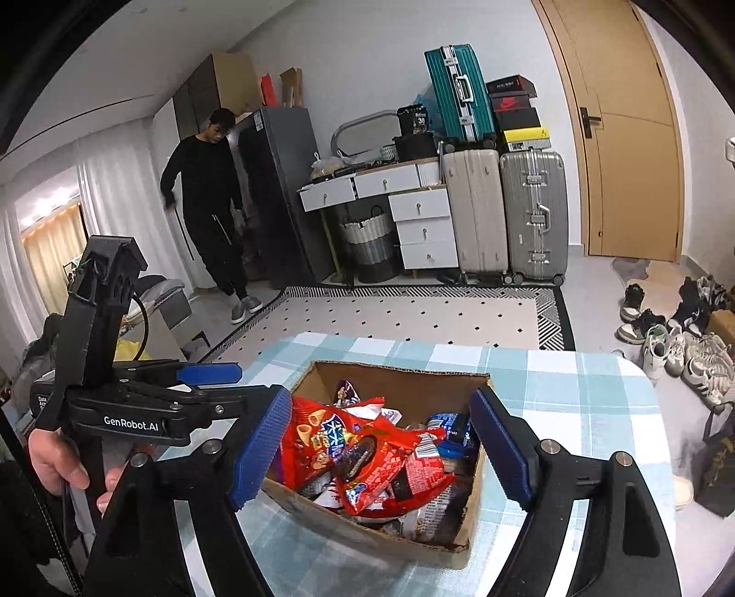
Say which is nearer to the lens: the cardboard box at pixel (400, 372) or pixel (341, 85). The cardboard box at pixel (400, 372)
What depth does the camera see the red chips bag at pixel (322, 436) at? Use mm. 223 mm
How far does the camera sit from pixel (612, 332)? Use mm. 1093 mm
